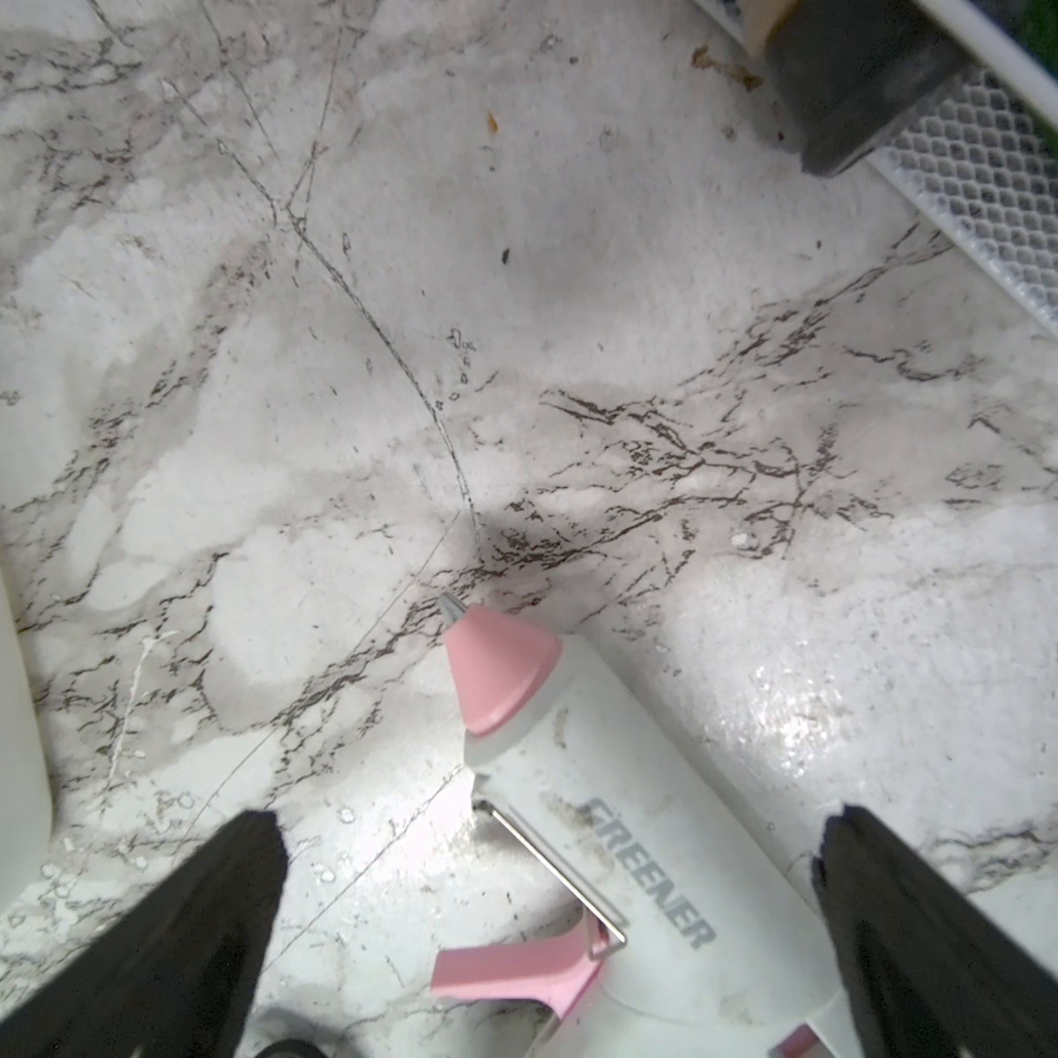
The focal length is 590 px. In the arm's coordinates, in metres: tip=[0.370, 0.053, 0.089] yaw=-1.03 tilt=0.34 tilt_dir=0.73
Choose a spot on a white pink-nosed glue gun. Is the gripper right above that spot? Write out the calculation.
White pink-nosed glue gun: at (693, 964)
Going straight down, the gripper lands at: (566, 722)
Gap right in the image: about 0.031 m
Gap up in the image: about -0.055 m
Image right, in the arm's axes = (cos(yaw), sin(yaw)) = (cos(-1.03), sin(-1.03)) = (0.515, -0.857)
Image up, in the arm's axes = (-sin(yaw), cos(yaw)) = (0.857, 0.515)
Move = gap right * image right + gap up * image up = 0.031 * (0.515, -0.857) + (-0.055) * (0.857, 0.515) = (-0.031, -0.055) m
Target = tip + move = (0.370, 0.053) + (-0.031, -0.055) = (0.339, -0.002) m
Length of the move = sqrt((-0.031)^2 + (-0.055)^2) = 0.063 m
Lined up (within 0.02 m)? 0.063 >= 0.02, so no
